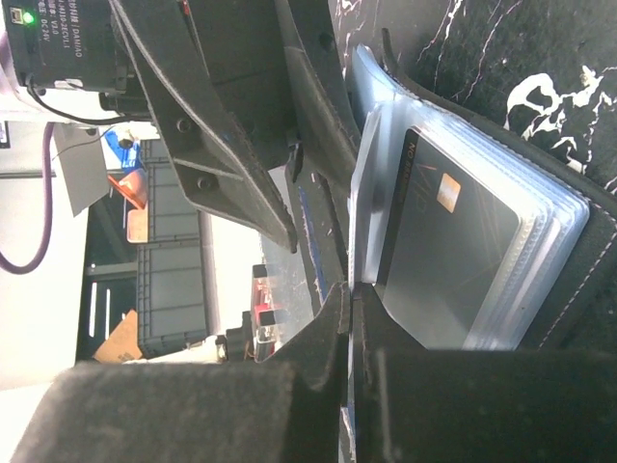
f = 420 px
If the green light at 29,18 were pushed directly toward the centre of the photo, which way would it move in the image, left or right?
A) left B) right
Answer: B) right
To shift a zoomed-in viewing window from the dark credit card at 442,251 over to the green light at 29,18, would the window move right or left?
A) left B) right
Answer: A) left
